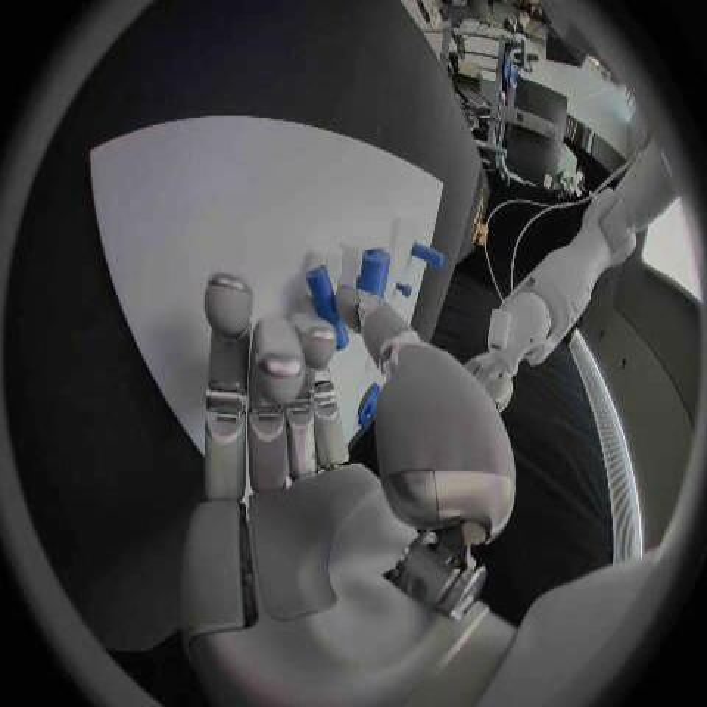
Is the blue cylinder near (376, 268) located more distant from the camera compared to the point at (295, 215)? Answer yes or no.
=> Yes
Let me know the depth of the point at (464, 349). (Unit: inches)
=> Somewhere near 54.9 in.
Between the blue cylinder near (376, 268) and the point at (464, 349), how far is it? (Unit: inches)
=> They're about 60.5 in apart.
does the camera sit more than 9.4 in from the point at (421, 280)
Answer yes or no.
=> Yes
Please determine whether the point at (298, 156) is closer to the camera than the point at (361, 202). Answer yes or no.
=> Yes
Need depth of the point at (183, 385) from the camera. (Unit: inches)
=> 3.4 in or so.
